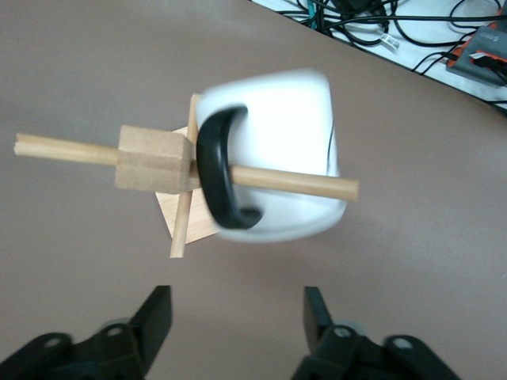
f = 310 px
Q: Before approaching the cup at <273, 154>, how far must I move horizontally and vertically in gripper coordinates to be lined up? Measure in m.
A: Shift 0.020 metres to the right and 0.083 metres up.
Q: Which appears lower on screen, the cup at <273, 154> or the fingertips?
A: The fingertips are lower in the picture.
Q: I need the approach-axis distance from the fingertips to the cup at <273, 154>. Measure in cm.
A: Around 1.1 centimetres to go.
